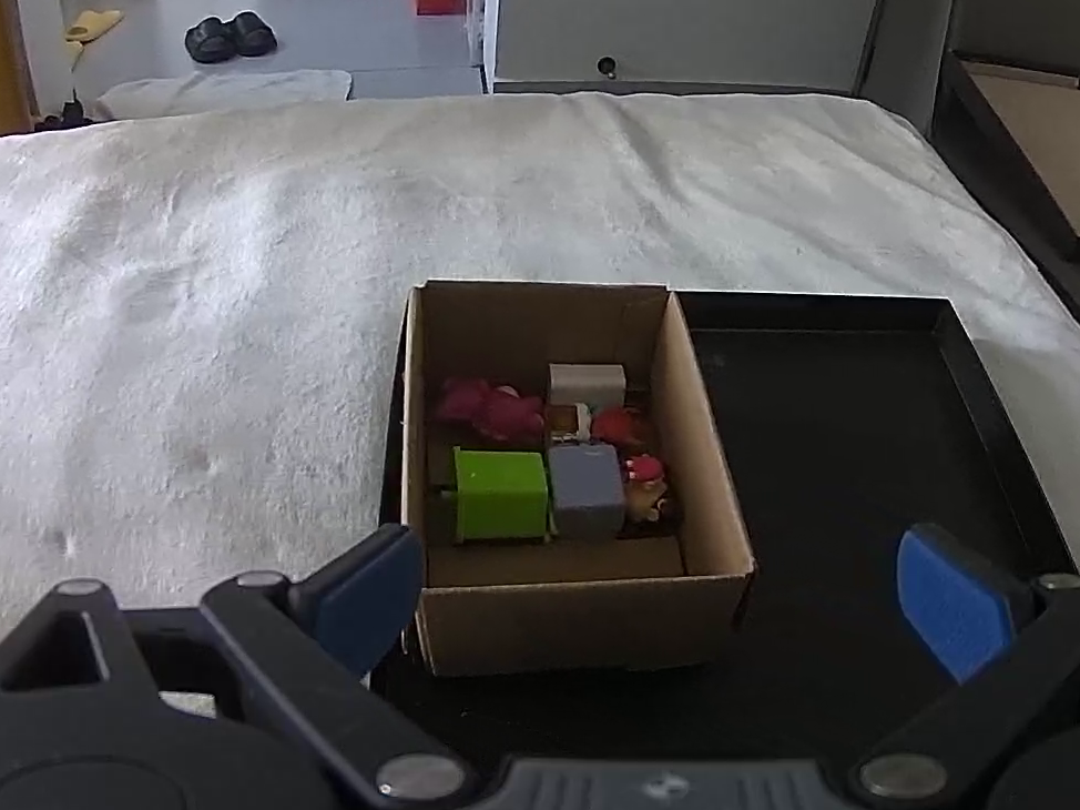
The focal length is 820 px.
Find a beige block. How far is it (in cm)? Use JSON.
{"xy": [586, 384], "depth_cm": 45.7}
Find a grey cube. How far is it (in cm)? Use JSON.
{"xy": [586, 489], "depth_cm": 39.9}
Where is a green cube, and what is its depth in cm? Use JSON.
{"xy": [502, 493], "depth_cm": 38.4}
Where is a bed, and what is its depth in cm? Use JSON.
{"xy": [120, 287], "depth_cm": 53.0}
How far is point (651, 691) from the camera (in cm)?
36.4
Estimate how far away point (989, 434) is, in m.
0.512
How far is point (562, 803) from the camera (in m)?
0.055
